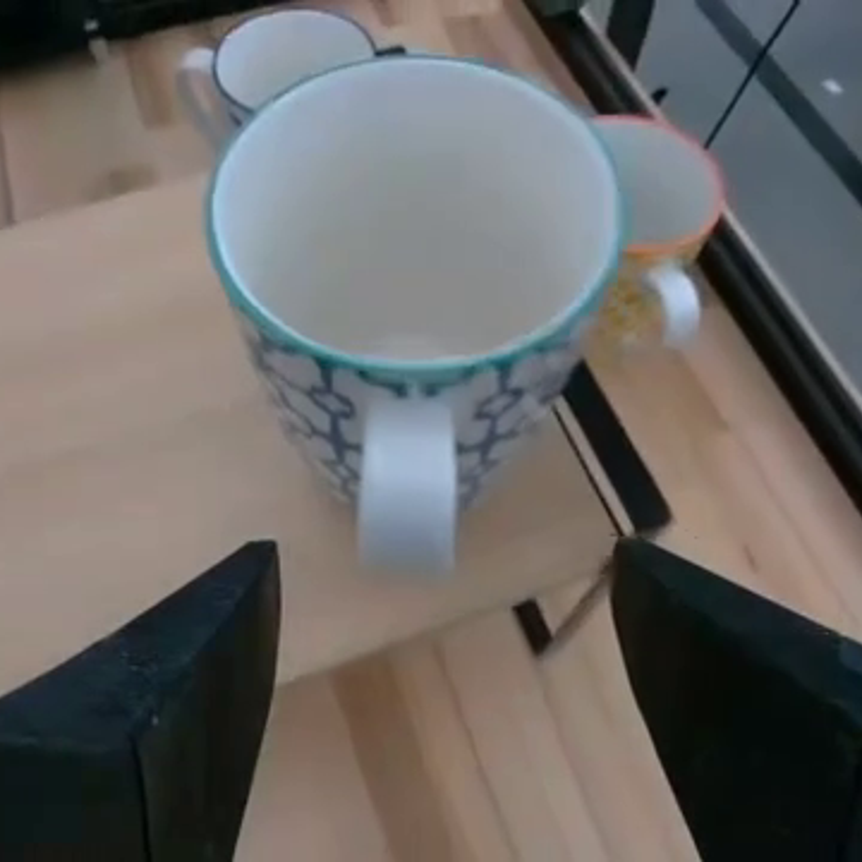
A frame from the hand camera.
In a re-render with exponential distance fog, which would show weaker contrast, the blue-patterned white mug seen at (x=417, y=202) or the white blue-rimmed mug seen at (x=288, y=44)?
the white blue-rimmed mug
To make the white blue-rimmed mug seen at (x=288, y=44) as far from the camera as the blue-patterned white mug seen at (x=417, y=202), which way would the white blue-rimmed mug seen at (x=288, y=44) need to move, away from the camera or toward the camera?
toward the camera
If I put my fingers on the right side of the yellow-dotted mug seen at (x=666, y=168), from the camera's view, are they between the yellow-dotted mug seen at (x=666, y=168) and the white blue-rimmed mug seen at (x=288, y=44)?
no
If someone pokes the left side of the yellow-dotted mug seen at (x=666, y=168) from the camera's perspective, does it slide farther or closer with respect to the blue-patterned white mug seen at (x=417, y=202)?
farther
